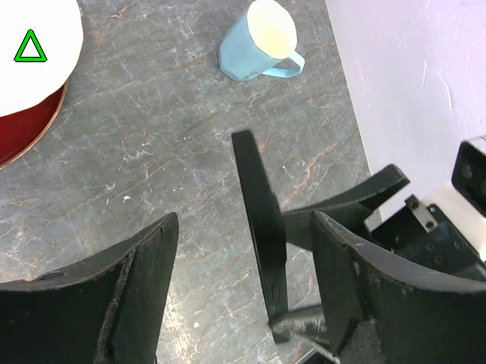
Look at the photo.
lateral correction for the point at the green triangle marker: Left 220 mm
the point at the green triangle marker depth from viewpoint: 302 mm
